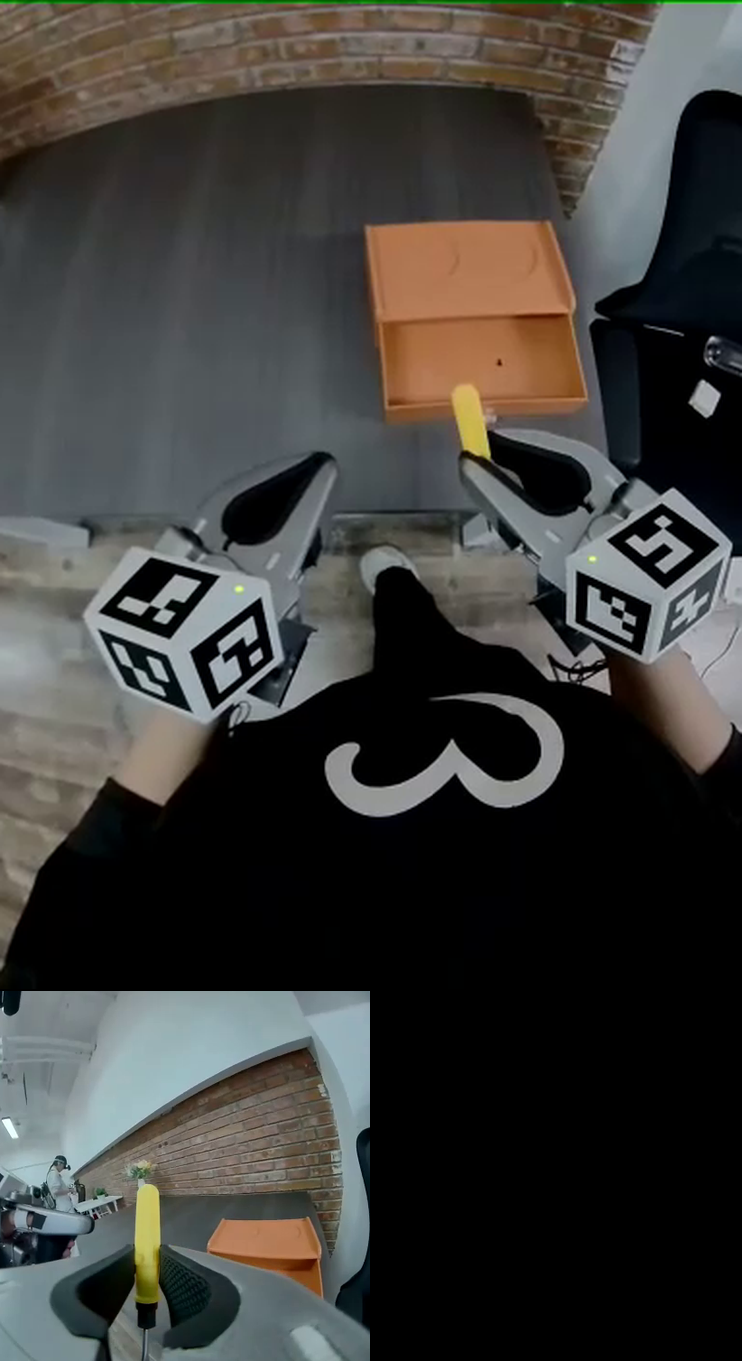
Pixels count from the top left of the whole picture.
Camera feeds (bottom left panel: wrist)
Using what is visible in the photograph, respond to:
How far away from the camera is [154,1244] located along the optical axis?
0.104 metres

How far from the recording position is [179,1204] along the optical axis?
0.891 m

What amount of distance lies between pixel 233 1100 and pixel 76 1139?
269.5 cm

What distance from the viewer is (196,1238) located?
0.475 m

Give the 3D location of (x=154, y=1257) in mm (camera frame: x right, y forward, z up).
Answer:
(-23, 101, -68)

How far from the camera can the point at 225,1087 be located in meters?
0.735

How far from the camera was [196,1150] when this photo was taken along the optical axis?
3.096 feet

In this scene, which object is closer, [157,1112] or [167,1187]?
[157,1112]

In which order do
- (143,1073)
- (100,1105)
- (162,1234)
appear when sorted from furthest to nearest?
(100,1105)
(143,1073)
(162,1234)

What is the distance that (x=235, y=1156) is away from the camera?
809mm

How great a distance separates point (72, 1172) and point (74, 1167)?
367 millimetres

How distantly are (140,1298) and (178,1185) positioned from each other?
1010 millimetres

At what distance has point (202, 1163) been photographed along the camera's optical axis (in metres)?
0.942

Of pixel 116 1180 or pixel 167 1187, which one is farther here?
pixel 116 1180

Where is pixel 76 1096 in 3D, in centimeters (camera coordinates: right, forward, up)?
(-180.6, 171.2, 147.0)

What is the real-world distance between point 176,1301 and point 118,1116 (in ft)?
4.594

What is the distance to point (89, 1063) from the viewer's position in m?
1.260

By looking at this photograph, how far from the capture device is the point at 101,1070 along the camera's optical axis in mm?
1138

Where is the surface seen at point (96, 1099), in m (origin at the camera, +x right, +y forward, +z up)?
(-1.011, 1.310, 0.973)

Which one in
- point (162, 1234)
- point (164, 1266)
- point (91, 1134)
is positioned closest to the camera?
point (164, 1266)

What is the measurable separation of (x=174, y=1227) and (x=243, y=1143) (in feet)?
1.900

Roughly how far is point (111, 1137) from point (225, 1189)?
121.1 cm

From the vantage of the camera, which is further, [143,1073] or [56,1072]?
[56,1072]
